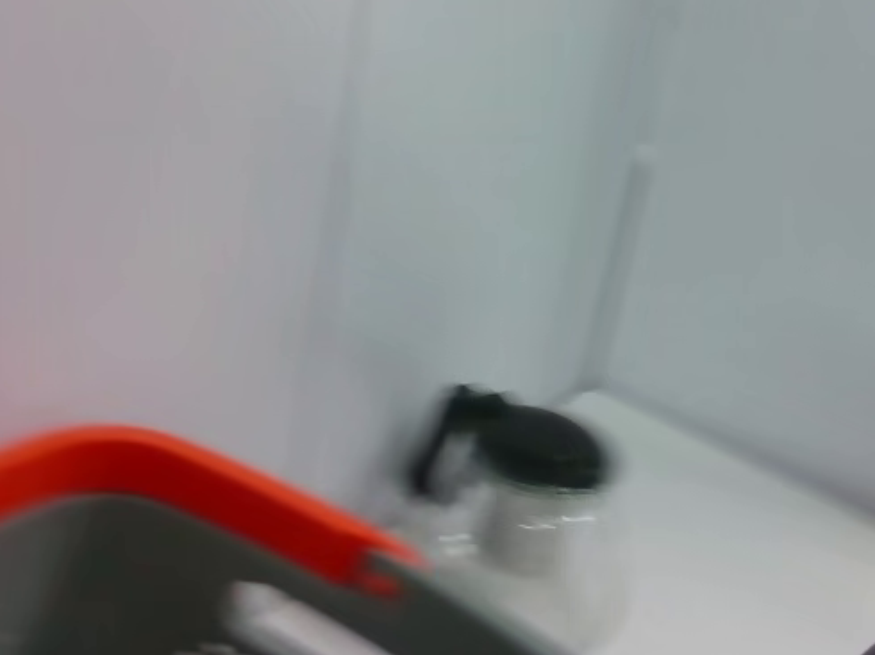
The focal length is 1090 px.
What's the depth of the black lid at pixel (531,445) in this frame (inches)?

24.5 inches

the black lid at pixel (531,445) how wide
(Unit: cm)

7.4 centimetres

